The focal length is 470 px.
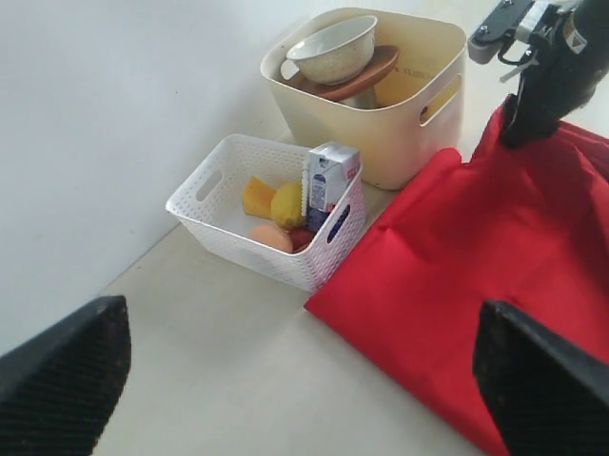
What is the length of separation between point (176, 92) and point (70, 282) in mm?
277

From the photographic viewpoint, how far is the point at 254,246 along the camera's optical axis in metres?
0.509

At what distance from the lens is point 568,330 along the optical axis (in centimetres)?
42.4

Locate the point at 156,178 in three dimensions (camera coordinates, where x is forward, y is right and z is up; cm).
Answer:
(62.9, -19.6, 3.9)

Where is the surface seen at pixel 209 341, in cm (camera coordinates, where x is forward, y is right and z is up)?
(53.8, -10.7, -15.4)

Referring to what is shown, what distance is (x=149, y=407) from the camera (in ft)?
1.653

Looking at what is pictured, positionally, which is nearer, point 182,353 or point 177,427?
point 177,427

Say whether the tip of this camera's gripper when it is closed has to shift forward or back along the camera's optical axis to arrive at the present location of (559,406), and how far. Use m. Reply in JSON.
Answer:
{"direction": "back", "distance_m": 0.033}

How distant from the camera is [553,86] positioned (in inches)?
17.12

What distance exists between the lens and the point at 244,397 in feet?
1.575

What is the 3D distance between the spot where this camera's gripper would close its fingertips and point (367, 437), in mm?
353

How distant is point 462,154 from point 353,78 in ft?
0.577

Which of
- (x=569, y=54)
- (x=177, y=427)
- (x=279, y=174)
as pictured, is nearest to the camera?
(x=569, y=54)

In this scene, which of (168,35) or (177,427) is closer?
(177,427)

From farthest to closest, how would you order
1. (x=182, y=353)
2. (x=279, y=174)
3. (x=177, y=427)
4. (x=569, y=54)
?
1. (x=279, y=174)
2. (x=182, y=353)
3. (x=177, y=427)
4. (x=569, y=54)

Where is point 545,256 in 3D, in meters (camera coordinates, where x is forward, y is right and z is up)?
(0.477, 0.245, -0.050)

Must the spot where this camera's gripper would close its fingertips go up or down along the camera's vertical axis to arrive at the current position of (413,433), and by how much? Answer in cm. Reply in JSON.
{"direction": "down", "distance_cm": 16.6}

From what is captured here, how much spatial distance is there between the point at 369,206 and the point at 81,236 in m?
0.364

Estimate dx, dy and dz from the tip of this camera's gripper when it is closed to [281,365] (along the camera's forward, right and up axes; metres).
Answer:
(0.373, -0.025, -0.134)

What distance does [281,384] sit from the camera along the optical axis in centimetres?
47.8

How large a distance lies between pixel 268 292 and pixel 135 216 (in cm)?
21.6

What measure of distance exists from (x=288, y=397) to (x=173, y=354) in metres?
0.154

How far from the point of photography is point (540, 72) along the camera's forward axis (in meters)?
0.437

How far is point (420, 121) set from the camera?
53.3 centimetres

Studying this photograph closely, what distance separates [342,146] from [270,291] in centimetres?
19.1

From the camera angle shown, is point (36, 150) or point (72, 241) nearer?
point (36, 150)

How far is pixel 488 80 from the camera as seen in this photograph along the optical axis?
708 mm
